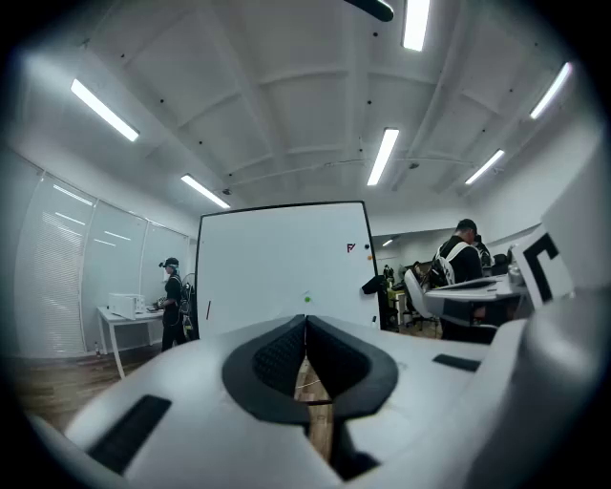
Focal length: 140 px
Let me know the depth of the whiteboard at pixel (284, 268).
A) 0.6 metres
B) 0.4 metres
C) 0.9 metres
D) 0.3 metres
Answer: C)
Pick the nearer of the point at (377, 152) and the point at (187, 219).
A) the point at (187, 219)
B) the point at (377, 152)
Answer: B)
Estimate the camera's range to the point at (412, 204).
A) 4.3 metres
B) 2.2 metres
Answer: A)
